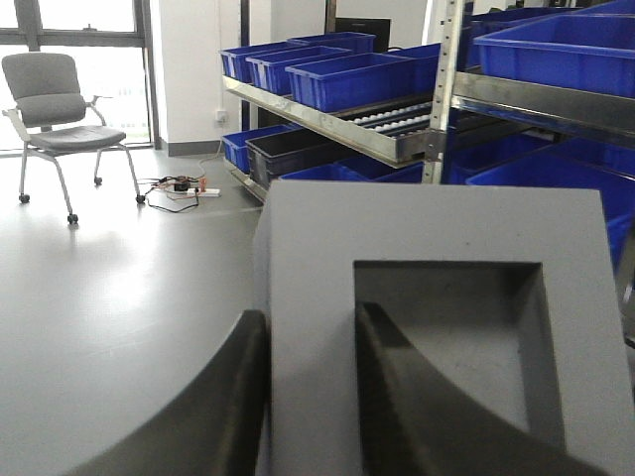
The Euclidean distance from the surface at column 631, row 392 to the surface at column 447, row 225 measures 0.06 m.
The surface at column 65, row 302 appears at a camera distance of 2.03 m.
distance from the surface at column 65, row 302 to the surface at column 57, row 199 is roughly 1.30 m
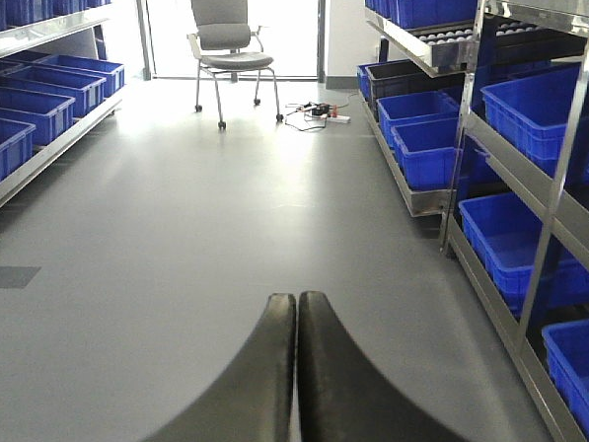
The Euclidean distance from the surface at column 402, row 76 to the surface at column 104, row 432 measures 2.22 m.
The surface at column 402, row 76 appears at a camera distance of 2.66 m.
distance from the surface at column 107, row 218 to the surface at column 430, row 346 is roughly 1.53 m
